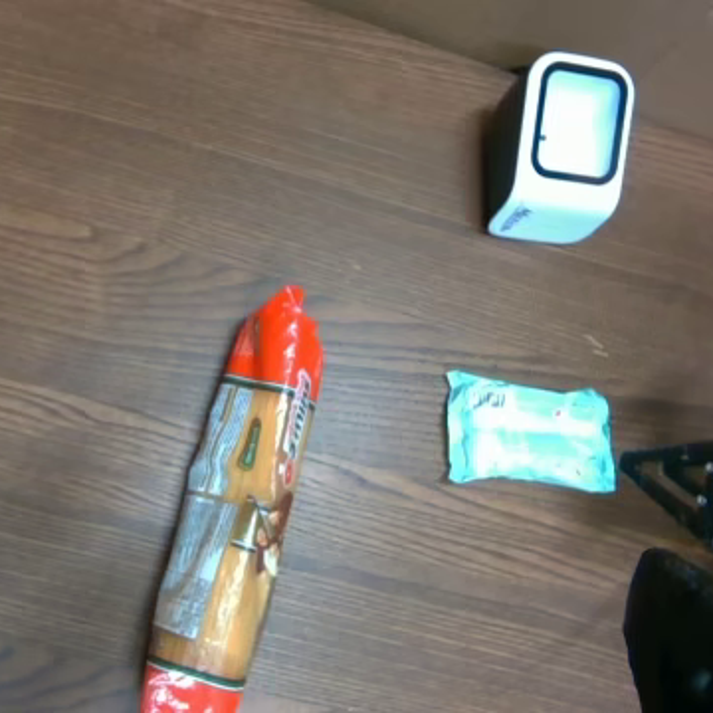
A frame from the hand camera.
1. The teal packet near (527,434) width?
7.0 centimeters
